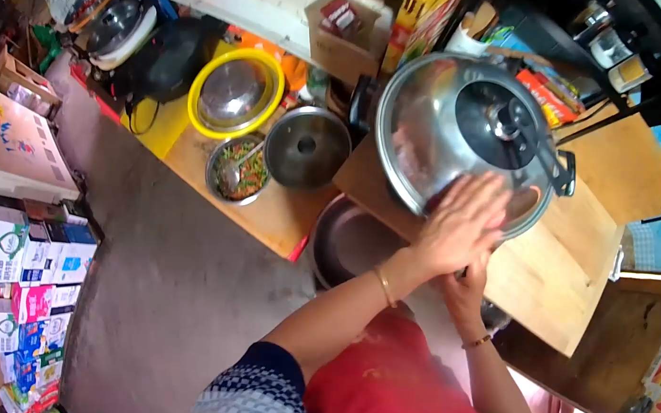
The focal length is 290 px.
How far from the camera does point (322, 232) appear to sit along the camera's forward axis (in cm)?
94.8

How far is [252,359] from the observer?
0.27 meters

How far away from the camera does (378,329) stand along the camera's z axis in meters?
0.58

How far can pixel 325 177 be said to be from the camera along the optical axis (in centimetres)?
89.4

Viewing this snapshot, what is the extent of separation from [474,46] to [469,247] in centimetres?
50.8

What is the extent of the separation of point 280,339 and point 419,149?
34.1cm

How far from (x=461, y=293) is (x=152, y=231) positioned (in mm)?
1772

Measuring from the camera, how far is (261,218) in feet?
2.78

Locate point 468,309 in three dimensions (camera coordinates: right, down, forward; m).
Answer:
(0.195, 0.147, 0.365)

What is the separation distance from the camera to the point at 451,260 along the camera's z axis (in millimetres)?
343

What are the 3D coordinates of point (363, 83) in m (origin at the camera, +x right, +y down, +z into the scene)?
(0.049, -0.212, 0.468)

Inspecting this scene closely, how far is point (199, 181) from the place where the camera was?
89.7 centimetres

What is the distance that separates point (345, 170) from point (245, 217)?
363mm

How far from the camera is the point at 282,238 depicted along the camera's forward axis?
85.1 centimetres

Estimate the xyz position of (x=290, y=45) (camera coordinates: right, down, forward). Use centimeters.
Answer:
(-11.6, -40.9, 66.0)

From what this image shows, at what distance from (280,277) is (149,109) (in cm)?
94.6

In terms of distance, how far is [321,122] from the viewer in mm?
844

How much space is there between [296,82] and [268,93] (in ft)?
0.48
